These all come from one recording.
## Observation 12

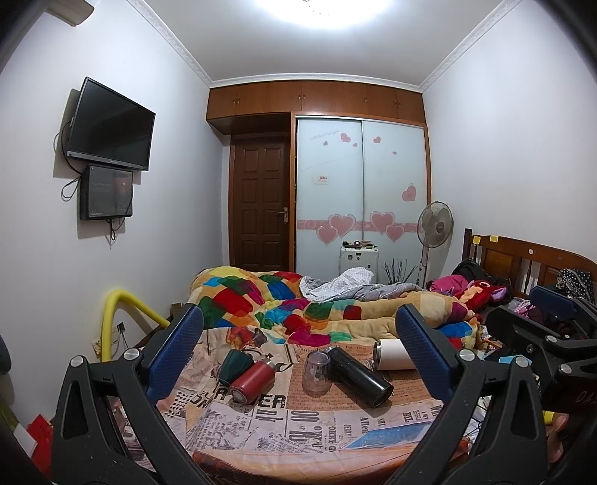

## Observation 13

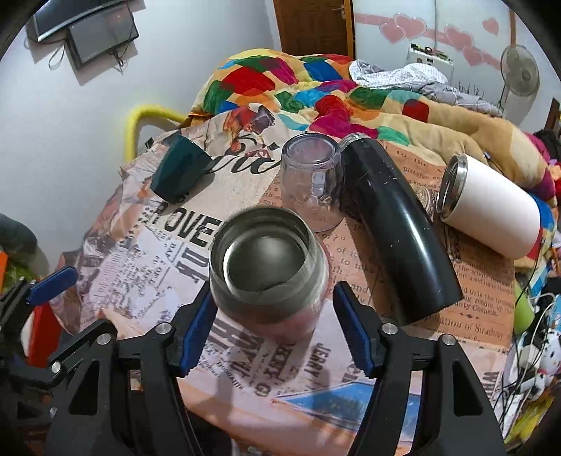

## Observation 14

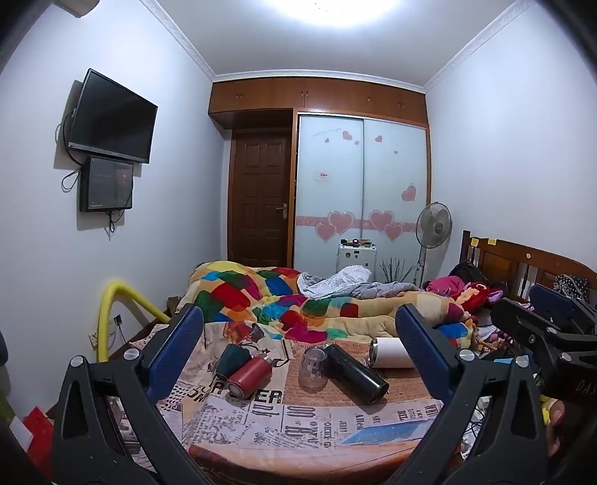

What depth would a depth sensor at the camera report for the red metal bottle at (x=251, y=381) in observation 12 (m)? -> About 0.43 meters
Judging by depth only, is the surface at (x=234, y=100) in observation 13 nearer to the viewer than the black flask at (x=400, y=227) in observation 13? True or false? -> False
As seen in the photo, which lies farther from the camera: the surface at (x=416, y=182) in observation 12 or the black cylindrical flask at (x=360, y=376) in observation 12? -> The surface at (x=416, y=182) in observation 12
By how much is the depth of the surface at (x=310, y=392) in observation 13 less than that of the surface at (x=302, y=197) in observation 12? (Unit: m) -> 2.26 meters
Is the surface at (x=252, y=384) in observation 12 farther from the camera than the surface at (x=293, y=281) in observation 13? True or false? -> True
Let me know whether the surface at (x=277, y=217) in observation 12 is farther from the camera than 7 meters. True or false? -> False
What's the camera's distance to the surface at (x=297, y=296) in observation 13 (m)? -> About 0.08 meters
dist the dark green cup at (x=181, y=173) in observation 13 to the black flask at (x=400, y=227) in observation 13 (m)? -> About 0.27 meters
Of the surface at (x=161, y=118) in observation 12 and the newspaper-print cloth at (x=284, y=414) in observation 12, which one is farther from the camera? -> The surface at (x=161, y=118) in observation 12
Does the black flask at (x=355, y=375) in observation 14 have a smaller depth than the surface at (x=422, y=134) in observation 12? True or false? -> True
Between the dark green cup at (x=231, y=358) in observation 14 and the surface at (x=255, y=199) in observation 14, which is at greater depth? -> The surface at (x=255, y=199) in observation 14
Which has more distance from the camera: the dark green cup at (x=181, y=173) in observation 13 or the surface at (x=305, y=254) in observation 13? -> The dark green cup at (x=181, y=173) in observation 13
